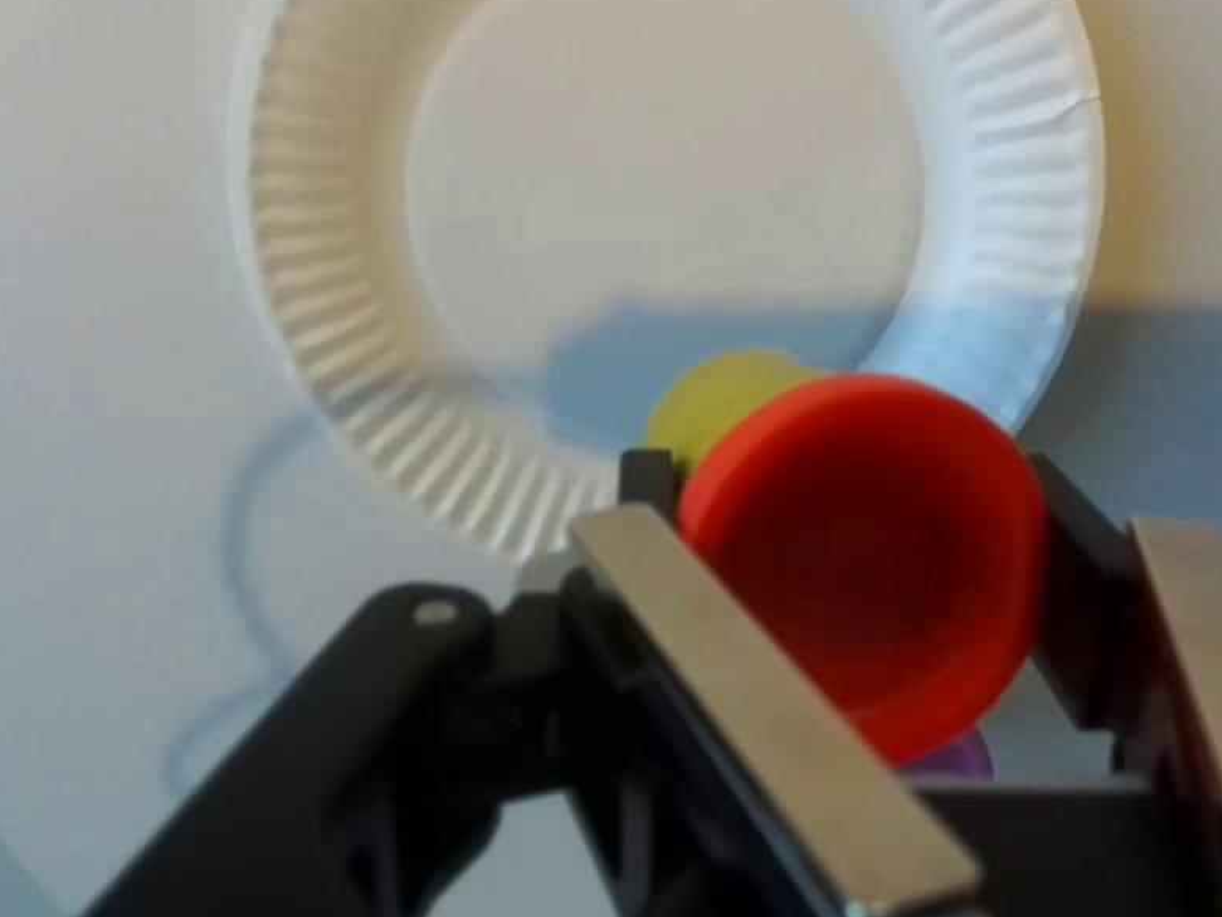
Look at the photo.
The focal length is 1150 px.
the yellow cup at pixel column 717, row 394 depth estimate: 18 cm.
